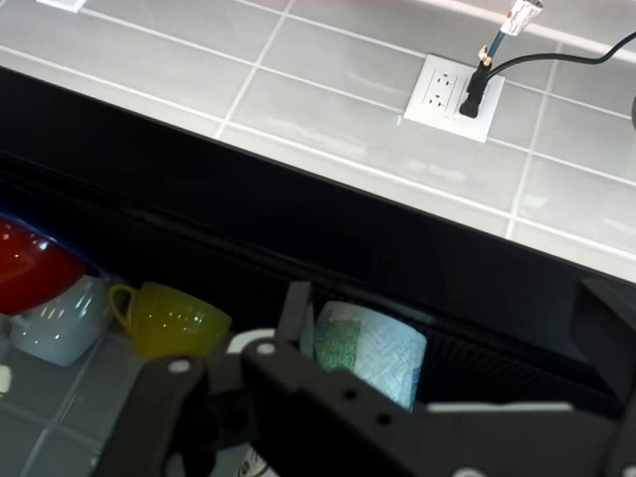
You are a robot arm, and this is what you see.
The spot at pixel column 3, row 285 is less than 60 cm from camera, true?
[A] No
[B] Yes
Answer: B
Which one's nearer, the spot at pixel column 57, row 287 or the yellow cup located at column 178, row 324?
[A] the yellow cup located at column 178, row 324
[B] the spot at pixel column 57, row 287
Answer: B
Need to know the nearer one: the red bowl located at column 6, row 254 or the spot at pixel column 445, row 296.
[A] the red bowl located at column 6, row 254
[B] the spot at pixel column 445, row 296
Answer: B
Work out how far the spot at pixel column 12, row 328 is from the camera's viewpoint.
[A] 50.0 cm
[B] 189.6 cm
[C] 78.0 cm
[D] 121.6 cm
Answer: A
Is the spot at pixel column 105, row 353 less than 30 cm away from where the picture was taken?
[A] Yes
[B] No
Answer: B
Checking: how far is the spot at pixel column 20, row 333 from my camera right now?
[A] 26.7 cm
[B] 48.9 cm
Answer: B
Q: distance between the spot at pixel column 445, row 296 and the red bowl located at column 6, row 254?
[A] 54.3 cm
[B] 27.2 cm
Answer: B
What depth would a depth sensor at the camera report for the spot at pixel column 514, row 44?
[A] 208.1 cm
[B] 121.5 cm
[C] 70.9 cm
[D] 41.4 cm
Answer: C
